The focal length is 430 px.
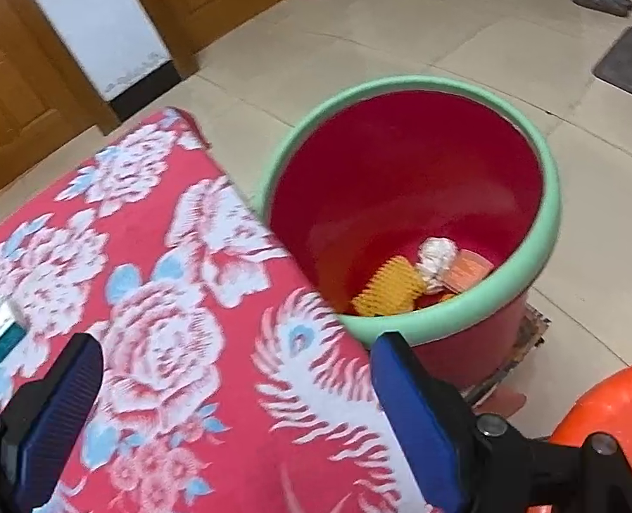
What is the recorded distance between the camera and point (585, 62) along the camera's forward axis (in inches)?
43.98

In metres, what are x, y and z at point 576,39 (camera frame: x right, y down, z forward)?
(0.975, -0.725, 1.196)

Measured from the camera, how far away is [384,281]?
505 millimetres

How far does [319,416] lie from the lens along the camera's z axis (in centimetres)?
20.9

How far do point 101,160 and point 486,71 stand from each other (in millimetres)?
1217

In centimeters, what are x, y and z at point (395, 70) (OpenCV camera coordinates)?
(29.0, -62.0, 136.4)

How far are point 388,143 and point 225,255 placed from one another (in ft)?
0.690

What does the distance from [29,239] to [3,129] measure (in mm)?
1803

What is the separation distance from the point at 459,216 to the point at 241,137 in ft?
3.455

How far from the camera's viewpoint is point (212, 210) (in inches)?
12.93

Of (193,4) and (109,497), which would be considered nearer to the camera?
(109,497)

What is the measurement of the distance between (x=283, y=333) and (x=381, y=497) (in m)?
0.109

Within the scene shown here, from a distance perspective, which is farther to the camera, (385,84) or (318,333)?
(385,84)

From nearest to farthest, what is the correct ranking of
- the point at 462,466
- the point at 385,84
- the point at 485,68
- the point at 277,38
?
the point at 462,466 < the point at 385,84 < the point at 485,68 < the point at 277,38

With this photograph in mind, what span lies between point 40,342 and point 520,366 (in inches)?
28.72

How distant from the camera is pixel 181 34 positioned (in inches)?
67.72

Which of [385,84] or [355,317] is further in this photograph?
[385,84]

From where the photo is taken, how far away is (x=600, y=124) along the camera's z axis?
95.6 centimetres

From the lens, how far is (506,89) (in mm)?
1147

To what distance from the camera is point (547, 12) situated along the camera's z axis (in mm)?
1349

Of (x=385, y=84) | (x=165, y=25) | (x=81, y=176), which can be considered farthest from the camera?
(x=165, y=25)

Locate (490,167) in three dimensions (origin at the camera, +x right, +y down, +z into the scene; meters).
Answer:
(0.166, -0.079, 0.377)

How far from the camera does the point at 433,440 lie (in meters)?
0.082
